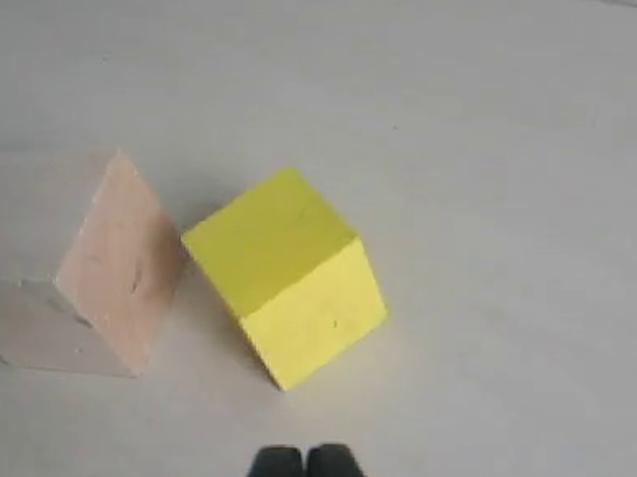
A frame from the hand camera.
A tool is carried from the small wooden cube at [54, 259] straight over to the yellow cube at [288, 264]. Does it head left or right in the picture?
right
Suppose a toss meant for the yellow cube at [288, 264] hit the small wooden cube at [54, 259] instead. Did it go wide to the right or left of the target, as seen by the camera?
left
